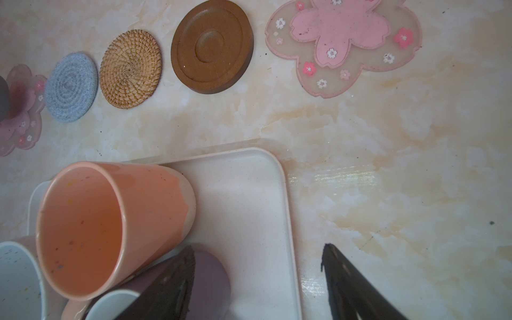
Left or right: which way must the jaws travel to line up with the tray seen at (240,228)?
left
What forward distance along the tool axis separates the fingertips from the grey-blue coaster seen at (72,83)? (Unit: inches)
9.1 in
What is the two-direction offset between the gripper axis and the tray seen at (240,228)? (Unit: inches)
0.7 in to the left, 2.5 in down
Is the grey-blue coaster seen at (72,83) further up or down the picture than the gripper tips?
up
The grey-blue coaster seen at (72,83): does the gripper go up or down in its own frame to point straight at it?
up
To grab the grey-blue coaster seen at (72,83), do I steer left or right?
left
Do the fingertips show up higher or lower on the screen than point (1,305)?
higher
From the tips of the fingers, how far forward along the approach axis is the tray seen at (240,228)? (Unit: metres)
0.078 m
